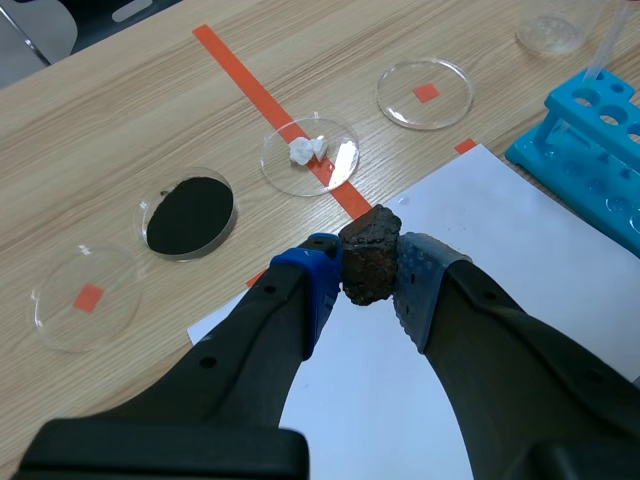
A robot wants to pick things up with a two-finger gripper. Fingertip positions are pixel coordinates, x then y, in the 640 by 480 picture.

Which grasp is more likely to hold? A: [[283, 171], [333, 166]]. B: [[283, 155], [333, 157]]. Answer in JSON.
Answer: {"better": "B", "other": "slips"}

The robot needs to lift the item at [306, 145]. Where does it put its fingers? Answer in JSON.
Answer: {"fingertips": [[304, 176], [311, 135]]}

